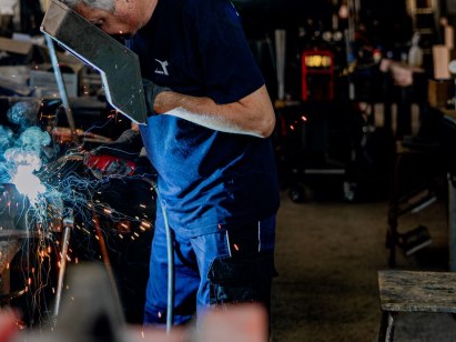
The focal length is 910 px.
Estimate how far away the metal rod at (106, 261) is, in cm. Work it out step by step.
Edge pixels: (92, 208), (118, 303)
Physical span ≈ 36.6 cm
Apparent span = √((118 - 92)² + (303 - 208)²) = 98 px
Distance = focal length × physical span / apparent span = 910 × 36.6 / 98 = 339.9 cm
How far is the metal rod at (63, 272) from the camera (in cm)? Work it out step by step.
Edge pixels: (69, 217), (56, 315)
Physical span ≈ 31.3 cm
Apparent span = √((69 - 56)² + (315 - 217)²) = 99 px
Distance = focal length × physical span / apparent span = 910 × 31.3 / 99 = 287.7 cm
